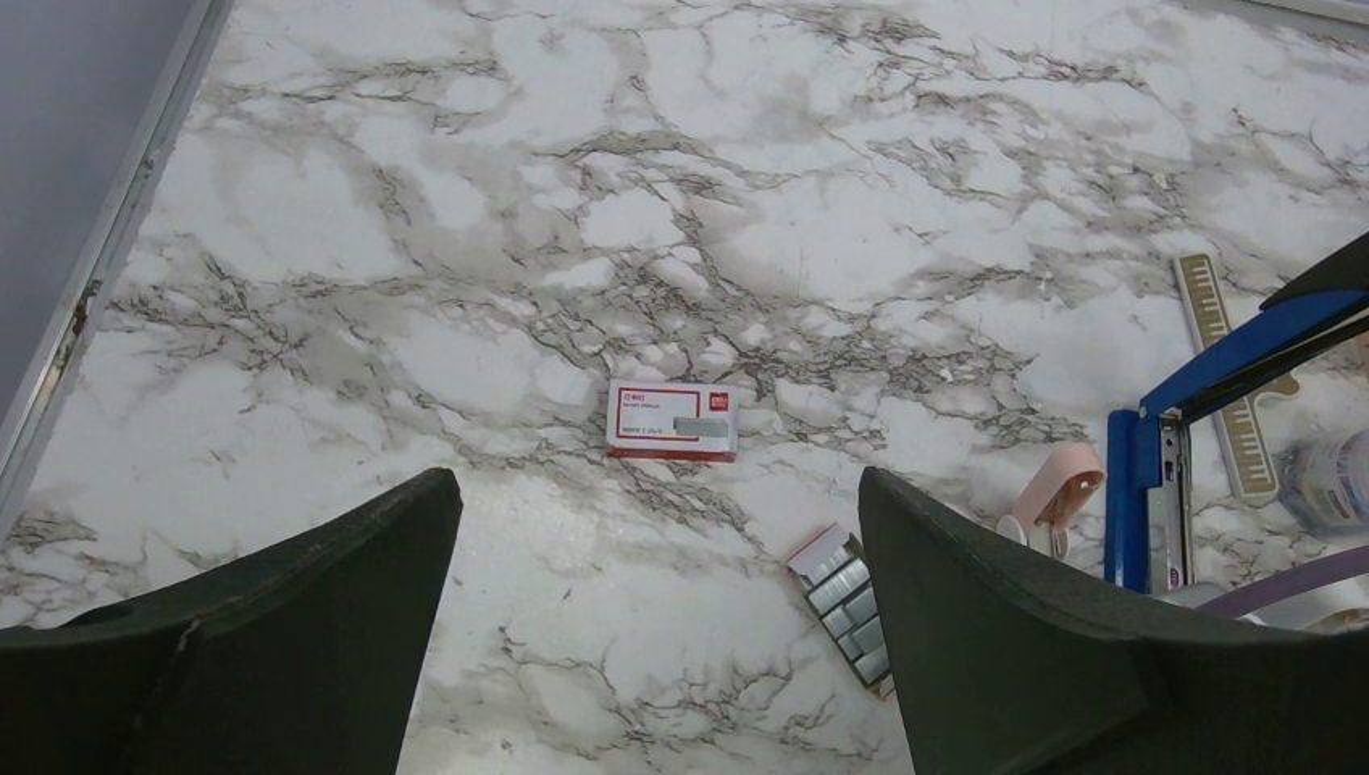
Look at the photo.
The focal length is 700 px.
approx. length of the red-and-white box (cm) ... 6.7
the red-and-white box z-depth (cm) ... 36.4
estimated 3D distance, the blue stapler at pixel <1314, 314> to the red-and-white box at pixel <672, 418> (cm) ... 28.5
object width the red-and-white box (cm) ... 3.9
